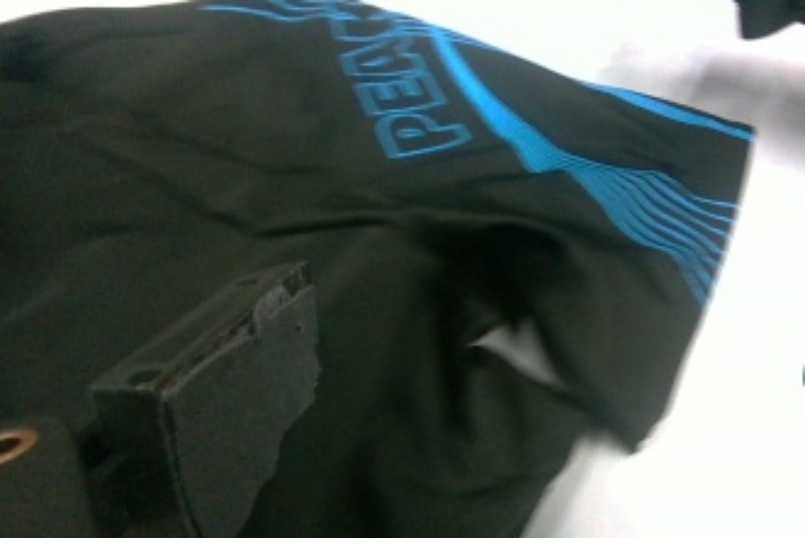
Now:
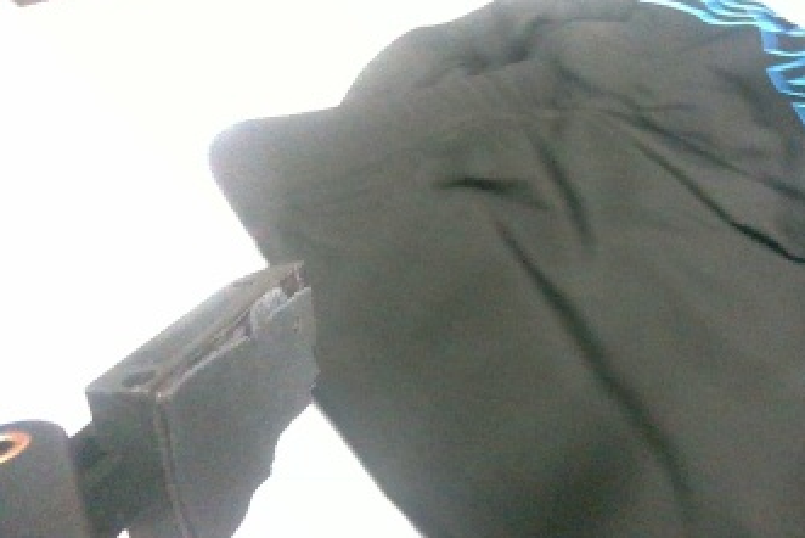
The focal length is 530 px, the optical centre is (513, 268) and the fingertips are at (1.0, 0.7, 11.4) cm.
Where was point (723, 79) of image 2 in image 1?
[279, 73]
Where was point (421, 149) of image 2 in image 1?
out of view
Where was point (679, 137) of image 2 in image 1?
[198, 140]
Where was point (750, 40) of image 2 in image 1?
[320, 31]
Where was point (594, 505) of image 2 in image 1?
out of view
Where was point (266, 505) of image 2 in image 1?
out of view
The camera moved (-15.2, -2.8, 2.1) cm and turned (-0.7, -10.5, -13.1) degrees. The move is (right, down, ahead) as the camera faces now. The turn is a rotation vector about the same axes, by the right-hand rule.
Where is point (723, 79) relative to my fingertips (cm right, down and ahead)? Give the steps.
In image 1: (279, 73)
Lens distortion: small
Corrected for the turn = (279, 73) rotated by (0.7, 10.5, 13.1) degrees = (433, 41)
Shift in x = 433 - 723 = -290 px
Pixels from centre = 433 - 513 = -80 px
Depth = (focal length * move right - pixels from centre * move ahead) / shift = (530 * (-15.2) - (-80) * 2.1) / (-290) = (-8056 - (-168)) / (-290) = -7888 / (-290) = 27.2 cm
Right of the camera ~ 10.9 cm
Down from the camera ~ -9.8 cm
Offset = (right, down, depth) - fingertips = (10.9, -9.8, 27.2) - (1.0, 0.7, 11.4) = (9.9, -10.5, 15.8) cm
Is that point where the fingertips would close? no
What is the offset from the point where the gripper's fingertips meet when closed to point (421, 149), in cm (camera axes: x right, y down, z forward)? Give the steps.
In image 1: out of view, so can't triangulate
Depth ~ 20.8 cm
Right of the camera = (x - centre x) * depth / focal length = (421 - 513) * 20.8 / 530 = -3.6 cm
Down from the camera = (y - centre y) * depth / focal length = (149 - 268) * 20.8 / 530 = -4.7 cm
Offset = (right, down, depth) - fingertips = (-3.6, -4.7, 20.8) - (1.0, 0.7, 11.4) = (-4.6, -5.4, 9.4) cm
Is that point where the fingertips would close? no
